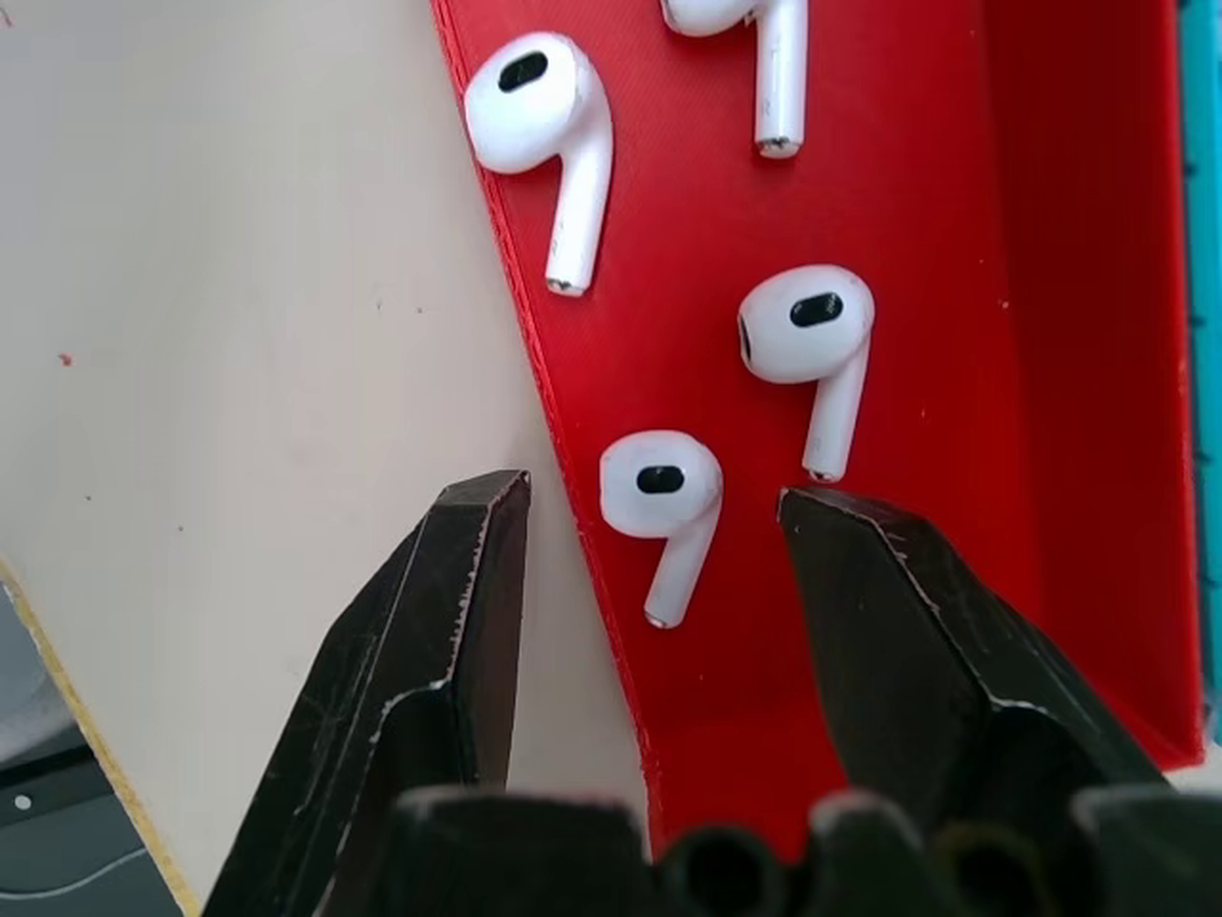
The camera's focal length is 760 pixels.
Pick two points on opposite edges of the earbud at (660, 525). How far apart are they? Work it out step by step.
True size ≈ 3.1 cm
Opposite edges: (660, 430), (660, 627)
Apparent size = 627 - 430 = 197 px
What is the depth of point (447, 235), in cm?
10.9
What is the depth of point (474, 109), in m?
0.095
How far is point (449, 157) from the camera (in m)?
0.106
